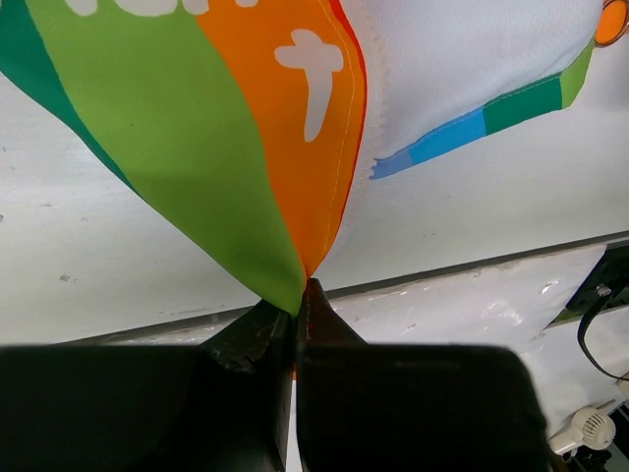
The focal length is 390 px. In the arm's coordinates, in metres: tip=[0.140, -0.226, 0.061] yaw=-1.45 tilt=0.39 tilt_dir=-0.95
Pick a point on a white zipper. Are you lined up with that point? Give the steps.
White zipper: pixel (370, 147)
Going straight down, the gripper lands at: (265, 207)
Gap right in the picture ≈ 0.051 m
Gap up in the picture ≈ 0.026 m
Picture right, in the arm's axes = (cos(yaw), sin(yaw)) = (cos(-1.45), sin(-1.45)) = (0.121, -0.993)
Picture up, in the arm's axes = (-sin(yaw), cos(yaw)) = (0.993, 0.121)
Move = gap right × picture right + gap up × picture up = 0.051 × (0.121, -0.993) + 0.026 × (0.993, 0.121) = (0.032, -0.047) m
Target = tip + move = (0.140, -0.226) + (0.032, -0.047) = (0.172, -0.273) m
Distance to move = √(0.032² + (-0.047)²) = 0.057 m
Lined up (within 0.02 m)? 0.057 ≥ 0.02, so no
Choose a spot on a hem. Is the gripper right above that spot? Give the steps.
Hem: pixel (472, 123)
Going straight down, the gripper lands at: (265, 207)
Gap right in the picture ≈ 0.095 m
Gap up in the picture ≈ 0.037 m
Picture right, in the arm's axes = (cos(yaw), sin(yaw)) = (cos(-1.45), sin(-1.45)) = (0.121, -0.993)
Picture up, in the arm's axes = (-sin(yaw), cos(yaw)) = (0.993, 0.121)
Move = gap right × picture right + gap up × picture up = 0.095 × (0.121, -0.993) + 0.037 × (0.993, 0.121) = (0.048, -0.090) m
Target = tip + move = (0.140, -0.226) + (0.048, -0.090) = (0.188, -0.316) m
Distance to move = √(0.048² + (-0.090)²) = 0.102 m
Lined up (within 0.02 m)? 0.102 ≥ 0.02, so no
